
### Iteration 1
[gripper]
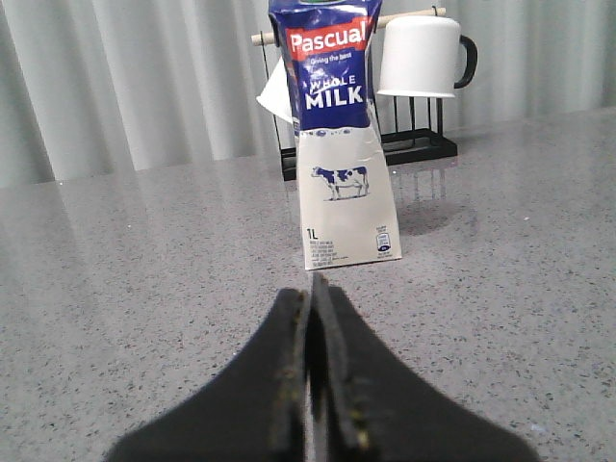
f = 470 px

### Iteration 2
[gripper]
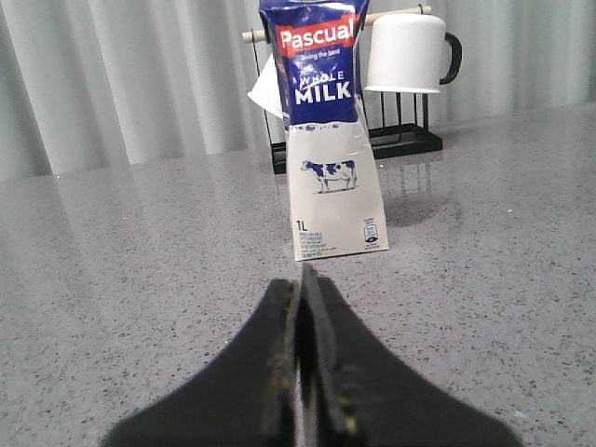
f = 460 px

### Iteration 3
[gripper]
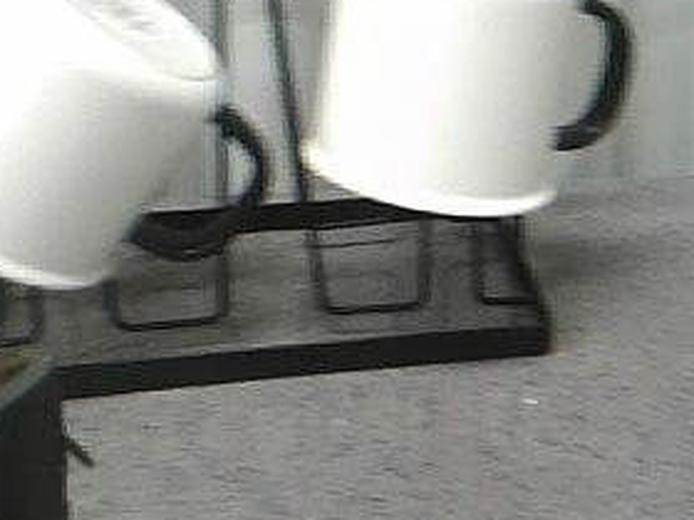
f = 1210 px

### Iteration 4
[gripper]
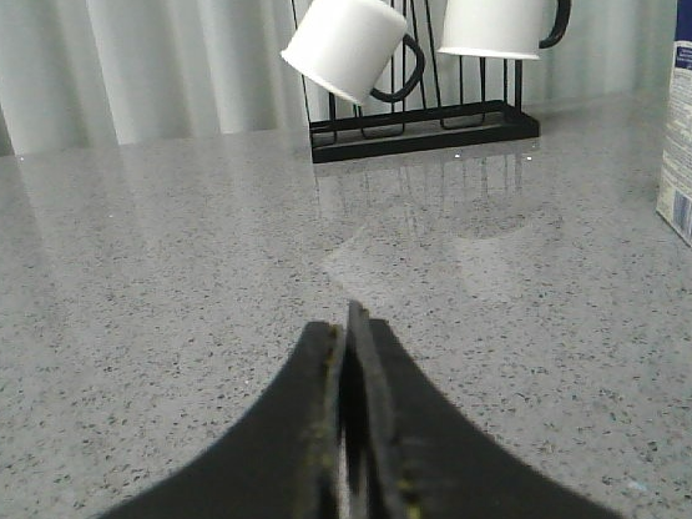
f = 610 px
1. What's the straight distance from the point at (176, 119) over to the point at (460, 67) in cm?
roughly 36.1 centimetres
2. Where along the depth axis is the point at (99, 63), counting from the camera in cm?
roughly 72.9 centimetres
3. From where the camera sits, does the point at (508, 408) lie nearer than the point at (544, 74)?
yes
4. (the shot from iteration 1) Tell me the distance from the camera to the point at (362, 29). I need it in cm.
roughly 29.3 centimetres
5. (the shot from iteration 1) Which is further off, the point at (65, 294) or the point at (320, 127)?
the point at (65, 294)
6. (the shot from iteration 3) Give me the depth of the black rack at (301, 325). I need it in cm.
roughly 51.7 centimetres
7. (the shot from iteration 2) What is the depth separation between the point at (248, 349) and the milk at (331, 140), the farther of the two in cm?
roughly 23.3 centimetres
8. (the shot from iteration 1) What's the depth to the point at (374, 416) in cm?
roughly 6.4 centimetres
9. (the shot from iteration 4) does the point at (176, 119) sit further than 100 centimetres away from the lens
no
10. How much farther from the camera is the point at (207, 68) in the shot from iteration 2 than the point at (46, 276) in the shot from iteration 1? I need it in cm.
31.0 centimetres
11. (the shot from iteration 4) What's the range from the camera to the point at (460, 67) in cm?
roughly 69.7 centimetres
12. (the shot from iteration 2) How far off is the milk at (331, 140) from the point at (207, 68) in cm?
roughly 48.5 centimetres
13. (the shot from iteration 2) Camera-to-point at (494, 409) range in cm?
roughly 20.4 centimetres
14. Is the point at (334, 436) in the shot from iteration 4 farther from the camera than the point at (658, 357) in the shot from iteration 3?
no
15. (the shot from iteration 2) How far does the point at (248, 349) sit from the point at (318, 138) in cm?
roughly 24.4 centimetres
